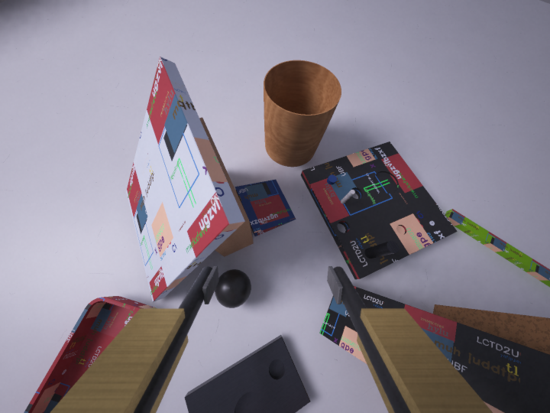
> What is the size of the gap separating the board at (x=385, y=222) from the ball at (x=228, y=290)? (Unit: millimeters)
123
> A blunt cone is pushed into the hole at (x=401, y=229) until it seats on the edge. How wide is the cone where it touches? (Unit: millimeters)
14
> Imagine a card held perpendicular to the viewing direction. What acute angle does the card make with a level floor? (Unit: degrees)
22
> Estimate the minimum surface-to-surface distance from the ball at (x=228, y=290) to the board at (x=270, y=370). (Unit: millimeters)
49
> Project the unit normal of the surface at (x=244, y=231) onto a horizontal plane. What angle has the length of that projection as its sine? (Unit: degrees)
90
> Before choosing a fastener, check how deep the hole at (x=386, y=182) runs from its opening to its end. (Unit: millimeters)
3
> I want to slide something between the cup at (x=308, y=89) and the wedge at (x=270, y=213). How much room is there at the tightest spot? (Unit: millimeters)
27
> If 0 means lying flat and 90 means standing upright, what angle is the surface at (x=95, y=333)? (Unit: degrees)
0
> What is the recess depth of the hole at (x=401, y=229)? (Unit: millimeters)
3
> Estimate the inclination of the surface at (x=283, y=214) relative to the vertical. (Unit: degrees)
71
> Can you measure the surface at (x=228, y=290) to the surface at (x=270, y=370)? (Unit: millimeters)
98
